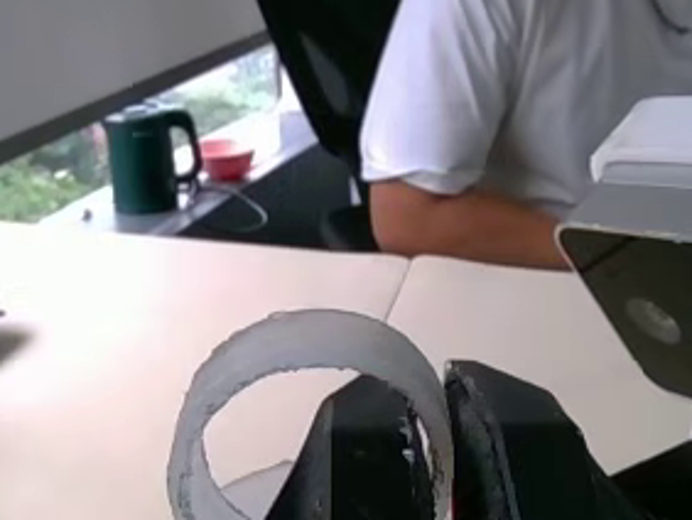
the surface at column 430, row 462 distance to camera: 9 cm.
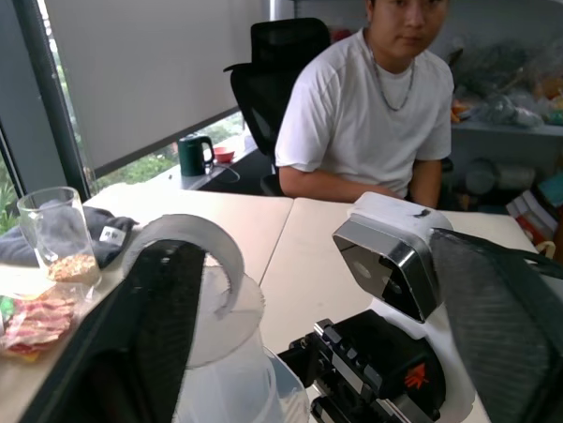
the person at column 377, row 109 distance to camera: 89 cm.
